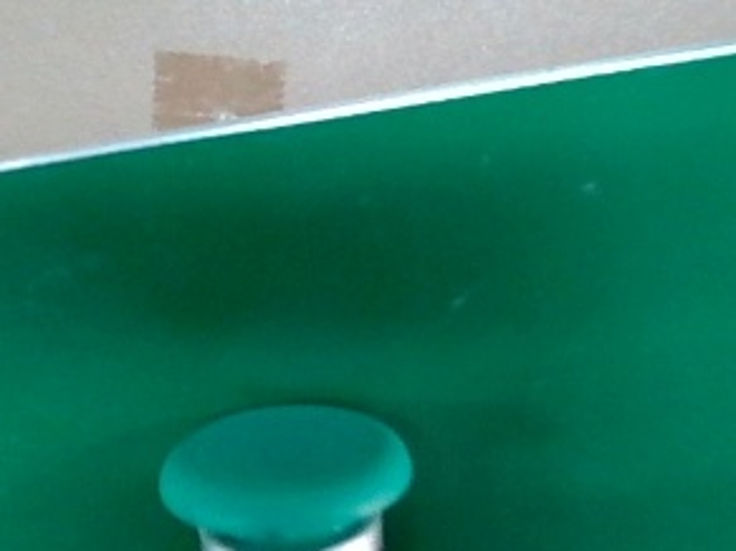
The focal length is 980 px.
[request] The spot at x=572, y=173: more than 10 in from the lens or not?
A. Yes B. No
[reply] B. No
[request] Looking at this photo, what's the depth of the spot at x=309, y=89?
A. 9 in B. 2 in C. 18 in D. 4 in
[reply] A. 9 in
[request] Could you work out the distance between the spot at x=646, y=147 and the spot at x=327, y=200?
A. 1 in B. 2 in
[reply] B. 2 in
[request] What distance separates the spot at x=646, y=147 from the camera?
A. 13 in B. 27 in C. 3 in D. 6 in
[reply] D. 6 in
[request] What's the depth to the spot at x=137, y=132?
A. 9 in B. 31 in C. 17 in
[reply] A. 9 in
